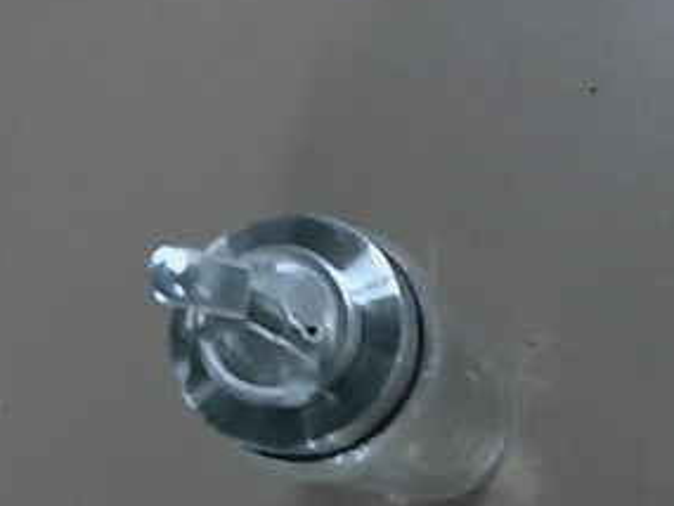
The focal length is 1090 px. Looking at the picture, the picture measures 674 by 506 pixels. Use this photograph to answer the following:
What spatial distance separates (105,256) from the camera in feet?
1.400

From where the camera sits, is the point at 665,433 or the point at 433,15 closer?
the point at 665,433

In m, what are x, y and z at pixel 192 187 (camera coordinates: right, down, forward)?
(-0.053, -0.024, 0.424)

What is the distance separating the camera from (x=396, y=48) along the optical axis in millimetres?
417

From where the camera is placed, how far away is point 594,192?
1.267 ft

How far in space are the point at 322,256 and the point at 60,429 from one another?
222mm

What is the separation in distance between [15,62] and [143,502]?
7.11 inches

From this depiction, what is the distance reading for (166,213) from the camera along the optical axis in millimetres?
425

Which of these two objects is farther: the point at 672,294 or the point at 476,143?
the point at 476,143

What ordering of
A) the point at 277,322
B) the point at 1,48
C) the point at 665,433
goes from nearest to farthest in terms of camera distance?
the point at 277,322
the point at 665,433
the point at 1,48

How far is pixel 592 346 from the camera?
37.5 centimetres

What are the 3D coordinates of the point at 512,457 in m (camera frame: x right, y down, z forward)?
(0.060, 0.071, 0.373)

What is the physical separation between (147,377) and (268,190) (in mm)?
82

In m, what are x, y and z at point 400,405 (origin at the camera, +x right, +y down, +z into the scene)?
(0.014, 0.033, 0.236)

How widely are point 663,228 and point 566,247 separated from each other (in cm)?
3.5

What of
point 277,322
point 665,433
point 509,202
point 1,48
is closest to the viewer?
point 277,322

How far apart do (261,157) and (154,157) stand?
0.137ft

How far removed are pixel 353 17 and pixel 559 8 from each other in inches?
3.08

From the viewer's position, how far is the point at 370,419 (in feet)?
0.750

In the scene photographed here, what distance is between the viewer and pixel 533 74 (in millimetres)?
401

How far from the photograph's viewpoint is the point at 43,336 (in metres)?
0.426

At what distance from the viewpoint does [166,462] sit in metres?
0.404
